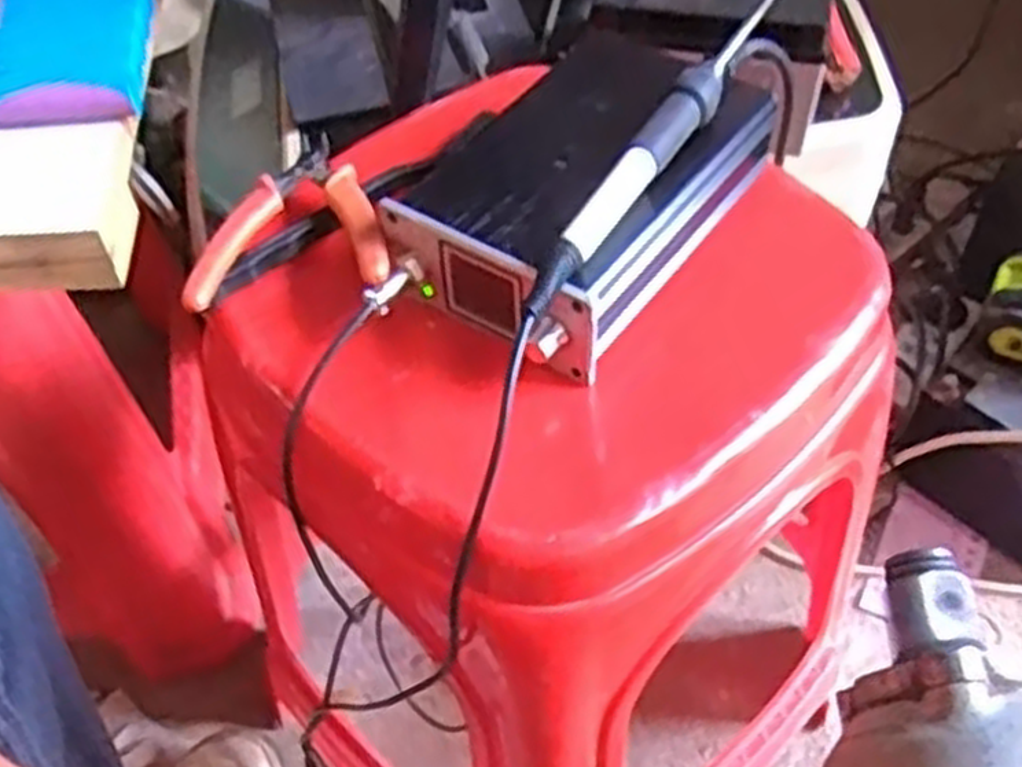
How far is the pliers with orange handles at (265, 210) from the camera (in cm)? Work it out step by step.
Edge pixels: (181, 296), (389, 260)
Actual size: about 9.5 cm
Size in pixels = sqrt((389 - 181)^2 + (296 - 260)^2) = 211 px
Focal length: about 1050 px
Distance = focal length * actual size / size in pixels = 1050 * 9.5 / 211 = 47.3 cm
